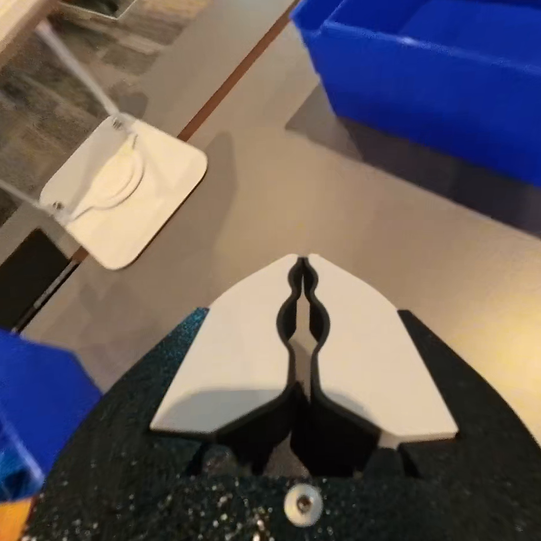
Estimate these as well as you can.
Compare the depth of the point at <158, 213> and the point at <531, 136>. Which is farther?
Answer:
The point at <158, 213>
What's the distance from my viewpoint to the thin white stand @ <124, 187>? (in centimetres)
Answer:
Roughly 40.6cm
I'd like to know the distance between the point at <158, 213> and the thin white stand @ <124, 187>. (in centimetres)
Answer:
Roughly 6.8cm
What's farther from the viewpoint: the point at <418, 352> or the point at <196, 251>?
Answer:
The point at <196, 251>
How far back from the lens is the point at <531, 293>? (in centimetres)
Answer:
Roughly 21.0cm
The point at <105, 243> further away than the point at <174, 369>?
Answer:
Yes
